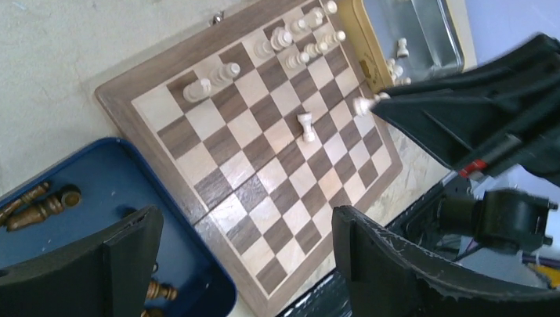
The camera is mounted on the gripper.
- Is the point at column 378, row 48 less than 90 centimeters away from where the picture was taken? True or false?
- True.
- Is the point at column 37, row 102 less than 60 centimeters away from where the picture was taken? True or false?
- True.
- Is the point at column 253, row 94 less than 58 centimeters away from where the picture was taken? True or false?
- True.
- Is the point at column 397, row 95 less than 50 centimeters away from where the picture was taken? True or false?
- True.
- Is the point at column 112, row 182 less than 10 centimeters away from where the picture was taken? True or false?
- False.
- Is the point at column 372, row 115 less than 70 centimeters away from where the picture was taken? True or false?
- True.
